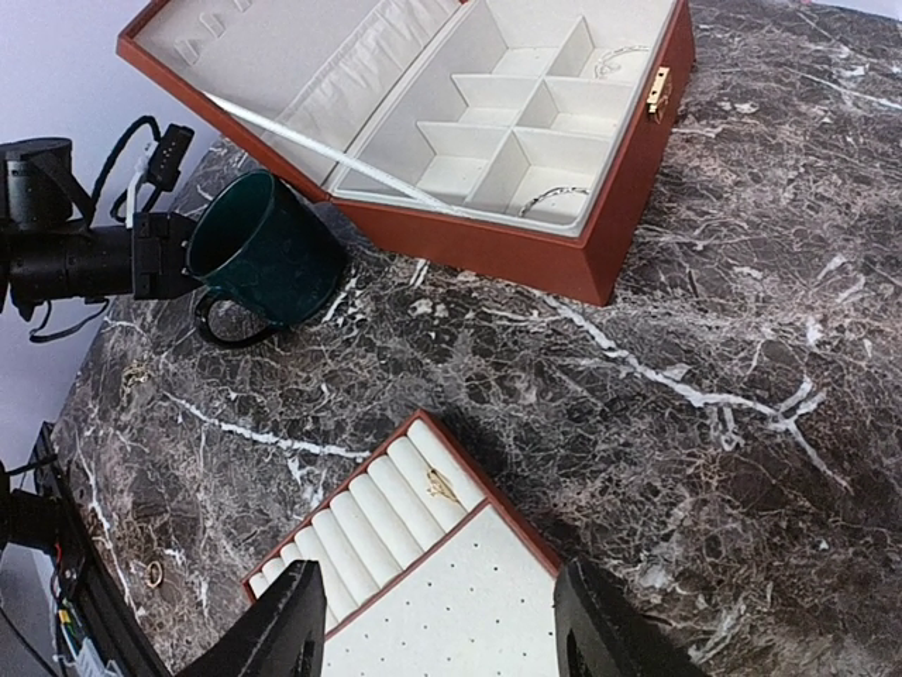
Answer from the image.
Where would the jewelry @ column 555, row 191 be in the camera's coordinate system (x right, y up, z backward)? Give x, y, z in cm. 7.3, 9.1, -28.2
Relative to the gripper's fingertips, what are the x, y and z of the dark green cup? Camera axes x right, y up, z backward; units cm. -10.8, 10.5, -19.0
